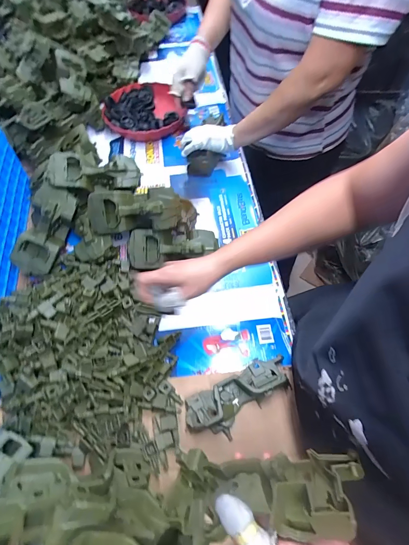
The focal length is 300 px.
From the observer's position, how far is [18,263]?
1.899 ft

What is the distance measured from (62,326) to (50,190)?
10.54 inches

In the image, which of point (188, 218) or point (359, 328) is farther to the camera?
point (188, 218)

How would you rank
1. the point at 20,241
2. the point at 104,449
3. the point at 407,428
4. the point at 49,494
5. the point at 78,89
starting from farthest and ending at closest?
the point at 78,89 > the point at 20,241 > the point at 104,449 > the point at 49,494 > the point at 407,428

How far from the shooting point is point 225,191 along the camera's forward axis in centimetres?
72.1

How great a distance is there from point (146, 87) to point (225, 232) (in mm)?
551

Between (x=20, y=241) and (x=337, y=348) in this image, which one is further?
(x=20, y=241)

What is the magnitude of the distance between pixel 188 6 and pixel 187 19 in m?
0.07

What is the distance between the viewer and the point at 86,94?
0.83 meters

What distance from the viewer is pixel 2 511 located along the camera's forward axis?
1.073 feet

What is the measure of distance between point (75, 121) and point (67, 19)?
332mm

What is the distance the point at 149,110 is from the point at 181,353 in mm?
743

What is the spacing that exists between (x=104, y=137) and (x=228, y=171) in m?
0.39

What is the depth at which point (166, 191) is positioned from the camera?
0.55 metres

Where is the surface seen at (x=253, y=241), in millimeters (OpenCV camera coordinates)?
(65, -41, 402)

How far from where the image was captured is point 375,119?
3.791 ft

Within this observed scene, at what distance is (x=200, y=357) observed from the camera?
54.1 centimetres

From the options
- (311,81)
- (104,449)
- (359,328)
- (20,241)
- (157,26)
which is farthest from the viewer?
(157,26)

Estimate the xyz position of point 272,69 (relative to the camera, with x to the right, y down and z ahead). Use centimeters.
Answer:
(13.6, -40.3, 59.9)

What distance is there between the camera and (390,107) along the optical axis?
1179 millimetres

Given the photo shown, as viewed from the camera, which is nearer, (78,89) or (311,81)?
(311,81)

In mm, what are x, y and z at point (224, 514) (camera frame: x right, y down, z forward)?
(17, 201, 251)

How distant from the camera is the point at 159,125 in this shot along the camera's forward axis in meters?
0.82
